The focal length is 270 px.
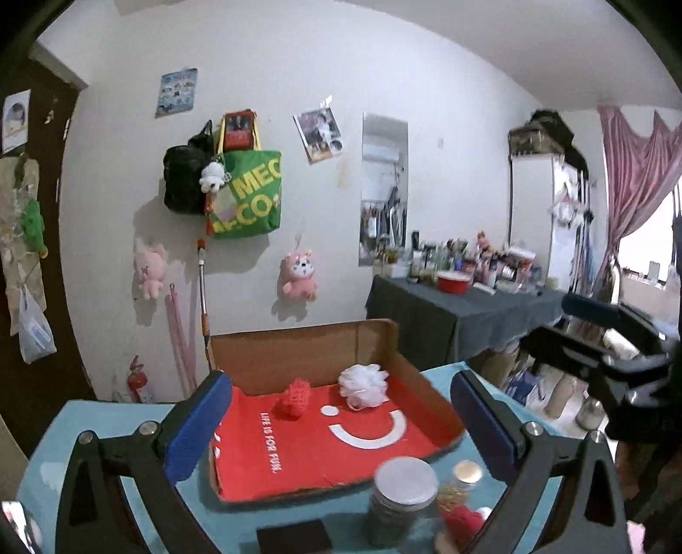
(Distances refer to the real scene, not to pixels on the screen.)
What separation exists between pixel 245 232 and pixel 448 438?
1.028 m

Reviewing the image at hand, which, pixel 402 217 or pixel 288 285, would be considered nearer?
pixel 288 285

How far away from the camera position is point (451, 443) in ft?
0.971

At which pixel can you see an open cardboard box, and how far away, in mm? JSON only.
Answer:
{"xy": [297, 356], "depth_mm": 473}

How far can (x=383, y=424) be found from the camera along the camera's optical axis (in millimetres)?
397

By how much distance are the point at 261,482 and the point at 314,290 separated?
105.0cm

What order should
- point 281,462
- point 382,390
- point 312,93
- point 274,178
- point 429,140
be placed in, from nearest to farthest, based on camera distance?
point 281,462
point 382,390
point 274,178
point 312,93
point 429,140

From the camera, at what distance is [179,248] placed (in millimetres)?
1096

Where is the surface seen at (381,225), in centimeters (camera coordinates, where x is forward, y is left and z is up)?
(142.6, -22.0, 28.3)

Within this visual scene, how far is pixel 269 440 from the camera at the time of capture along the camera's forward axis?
0.347 metres

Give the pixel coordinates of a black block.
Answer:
(295, 543)

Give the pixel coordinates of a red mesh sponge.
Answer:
(293,399)

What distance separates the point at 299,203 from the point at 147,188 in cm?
78.1

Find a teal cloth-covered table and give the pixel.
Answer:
(103, 420)

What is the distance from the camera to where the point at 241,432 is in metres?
0.343

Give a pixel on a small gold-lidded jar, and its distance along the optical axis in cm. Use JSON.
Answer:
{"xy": [467, 472], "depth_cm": 21.2}

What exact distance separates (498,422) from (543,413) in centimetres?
177.4

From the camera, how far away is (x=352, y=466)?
30.3 cm

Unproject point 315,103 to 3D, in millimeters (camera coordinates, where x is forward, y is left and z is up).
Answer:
(1166, 131, 909)

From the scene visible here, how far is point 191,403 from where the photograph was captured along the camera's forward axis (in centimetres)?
7.5

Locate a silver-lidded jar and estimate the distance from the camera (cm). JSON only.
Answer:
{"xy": [403, 494], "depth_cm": 15.8}

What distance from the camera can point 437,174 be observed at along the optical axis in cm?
148.3

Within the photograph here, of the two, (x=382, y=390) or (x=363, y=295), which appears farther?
(x=363, y=295)
